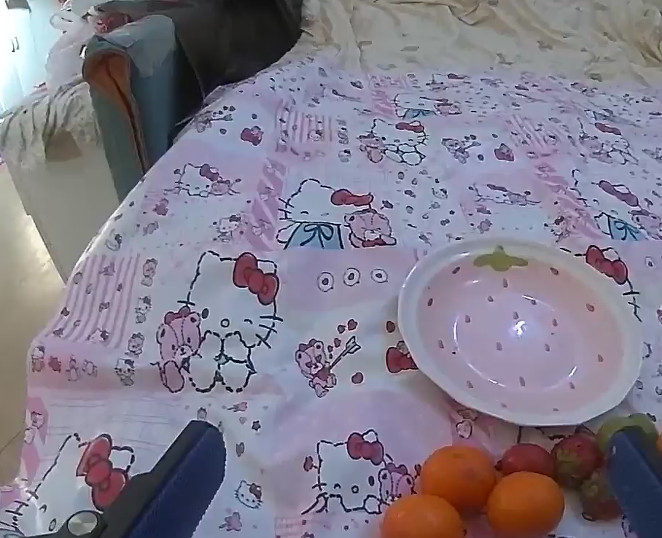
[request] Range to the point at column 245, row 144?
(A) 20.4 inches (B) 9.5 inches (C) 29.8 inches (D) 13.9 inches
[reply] (A)
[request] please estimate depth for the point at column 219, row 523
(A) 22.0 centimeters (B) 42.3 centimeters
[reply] (A)
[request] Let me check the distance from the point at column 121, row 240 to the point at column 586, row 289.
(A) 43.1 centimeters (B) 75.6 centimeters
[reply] (A)
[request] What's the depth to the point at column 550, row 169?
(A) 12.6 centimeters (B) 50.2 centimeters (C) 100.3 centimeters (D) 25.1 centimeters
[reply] (B)
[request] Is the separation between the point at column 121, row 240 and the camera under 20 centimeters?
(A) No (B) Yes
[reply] (A)
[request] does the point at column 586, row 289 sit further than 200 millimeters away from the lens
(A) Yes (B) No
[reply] (A)
